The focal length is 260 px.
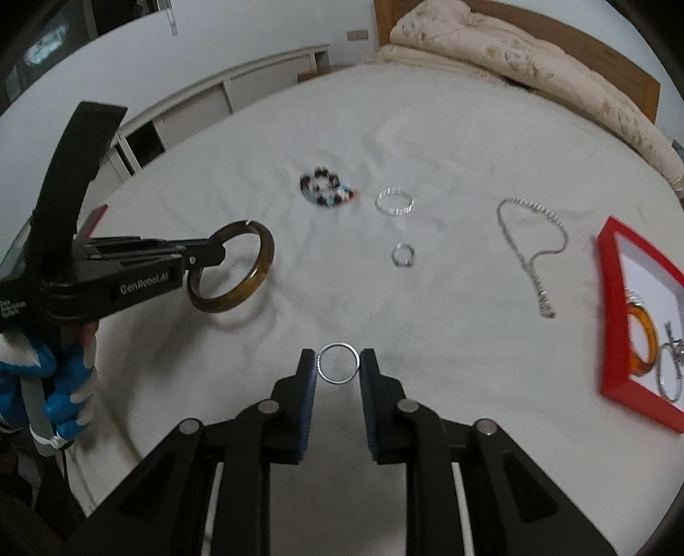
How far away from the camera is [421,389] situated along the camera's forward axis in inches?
5.87

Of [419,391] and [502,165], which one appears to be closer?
[419,391]

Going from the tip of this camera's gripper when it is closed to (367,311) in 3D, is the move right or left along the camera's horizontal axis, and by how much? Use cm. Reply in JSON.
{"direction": "right", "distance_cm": 2.0}

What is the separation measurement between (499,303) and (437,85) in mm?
808

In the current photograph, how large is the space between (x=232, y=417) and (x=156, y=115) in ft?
4.47

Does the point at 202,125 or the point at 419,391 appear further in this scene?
the point at 202,125

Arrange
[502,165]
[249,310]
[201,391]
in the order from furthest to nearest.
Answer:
1. [502,165]
2. [249,310]
3. [201,391]

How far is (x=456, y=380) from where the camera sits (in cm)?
14.8

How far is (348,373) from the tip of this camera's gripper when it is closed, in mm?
39

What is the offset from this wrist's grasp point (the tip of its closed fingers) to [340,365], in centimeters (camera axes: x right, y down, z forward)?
(0.0, 1.4, 3.7)

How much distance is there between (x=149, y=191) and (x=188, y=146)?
218mm

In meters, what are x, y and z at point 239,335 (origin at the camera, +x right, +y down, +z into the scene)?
(-0.075, 0.036, 0.188)

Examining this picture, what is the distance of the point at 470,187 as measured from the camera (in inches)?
10.13

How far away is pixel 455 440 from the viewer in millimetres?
64

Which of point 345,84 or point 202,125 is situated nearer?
point 345,84

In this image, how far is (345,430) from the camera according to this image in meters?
0.14

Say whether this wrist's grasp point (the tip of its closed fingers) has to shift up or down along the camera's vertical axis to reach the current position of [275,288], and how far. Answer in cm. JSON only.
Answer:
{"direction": "up", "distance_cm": 3.6}

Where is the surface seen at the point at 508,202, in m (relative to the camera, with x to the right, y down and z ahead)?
(0.190, -0.096, 0.239)

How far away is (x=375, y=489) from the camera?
117 millimetres

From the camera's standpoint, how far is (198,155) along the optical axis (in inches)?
17.73

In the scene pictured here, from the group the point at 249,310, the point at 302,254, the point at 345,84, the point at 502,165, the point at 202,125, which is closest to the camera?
the point at 249,310

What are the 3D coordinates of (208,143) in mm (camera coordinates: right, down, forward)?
(-303, -335, 490)

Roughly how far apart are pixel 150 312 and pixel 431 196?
31.3cm

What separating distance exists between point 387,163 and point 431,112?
264mm

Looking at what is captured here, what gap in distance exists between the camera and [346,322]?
18.4 centimetres

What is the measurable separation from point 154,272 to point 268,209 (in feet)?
0.61

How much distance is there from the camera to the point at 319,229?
0.24 meters
